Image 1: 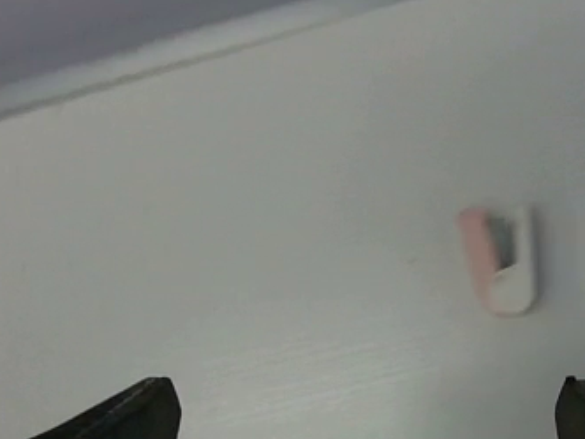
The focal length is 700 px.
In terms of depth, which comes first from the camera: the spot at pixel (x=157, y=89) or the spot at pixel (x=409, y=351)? the spot at pixel (x=409, y=351)
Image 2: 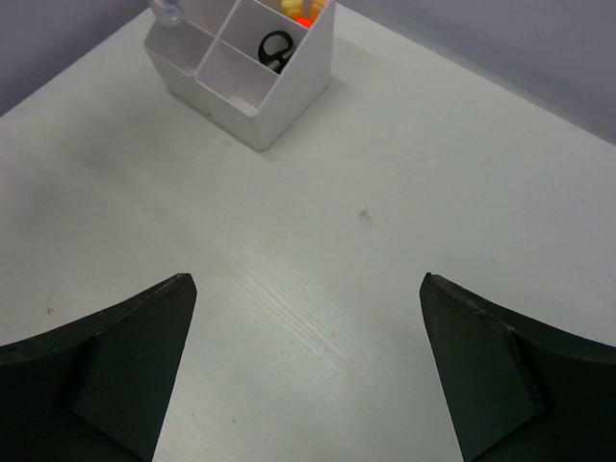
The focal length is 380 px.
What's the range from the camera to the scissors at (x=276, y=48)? 42.8 cm
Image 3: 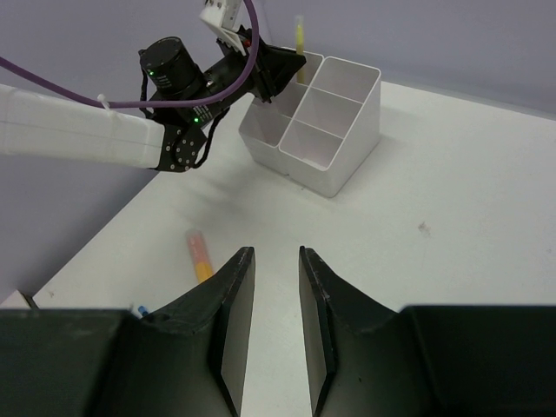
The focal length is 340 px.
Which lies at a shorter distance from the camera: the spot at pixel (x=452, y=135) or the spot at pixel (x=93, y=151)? the spot at pixel (x=93, y=151)
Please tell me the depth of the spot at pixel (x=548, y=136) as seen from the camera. 48.8 cm
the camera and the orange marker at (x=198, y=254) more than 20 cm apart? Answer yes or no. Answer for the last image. yes
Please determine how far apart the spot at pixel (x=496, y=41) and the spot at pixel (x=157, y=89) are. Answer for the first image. 21.5 cm
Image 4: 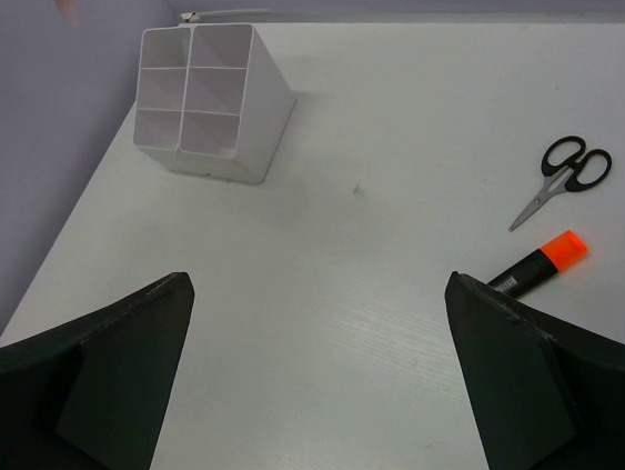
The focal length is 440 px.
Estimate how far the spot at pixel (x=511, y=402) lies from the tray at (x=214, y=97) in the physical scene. 57.2 cm
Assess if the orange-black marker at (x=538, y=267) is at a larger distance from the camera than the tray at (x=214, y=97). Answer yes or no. no
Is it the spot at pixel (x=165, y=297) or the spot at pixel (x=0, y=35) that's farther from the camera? the spot at pixel (x=0, y=35)
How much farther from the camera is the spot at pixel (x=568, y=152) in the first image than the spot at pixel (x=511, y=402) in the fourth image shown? 29.3 cm
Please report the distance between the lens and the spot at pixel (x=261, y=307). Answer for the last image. 50.9 cm
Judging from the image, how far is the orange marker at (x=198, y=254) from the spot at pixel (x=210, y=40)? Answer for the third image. 43.8 cm
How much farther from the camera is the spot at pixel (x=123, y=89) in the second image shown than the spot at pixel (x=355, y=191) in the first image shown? 10.3 cm
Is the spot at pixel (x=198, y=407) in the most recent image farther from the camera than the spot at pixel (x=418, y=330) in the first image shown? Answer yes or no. yes
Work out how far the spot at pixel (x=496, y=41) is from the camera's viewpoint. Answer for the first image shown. 41.6 cm
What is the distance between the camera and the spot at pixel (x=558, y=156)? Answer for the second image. 43.9 cm
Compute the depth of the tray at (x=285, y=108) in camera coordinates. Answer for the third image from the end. 44.0 cm
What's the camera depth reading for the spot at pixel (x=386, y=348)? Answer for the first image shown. 39.7 cm
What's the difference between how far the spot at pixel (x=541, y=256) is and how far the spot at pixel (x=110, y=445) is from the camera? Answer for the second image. 30.5 cm
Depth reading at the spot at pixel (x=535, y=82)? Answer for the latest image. 47.4 cm
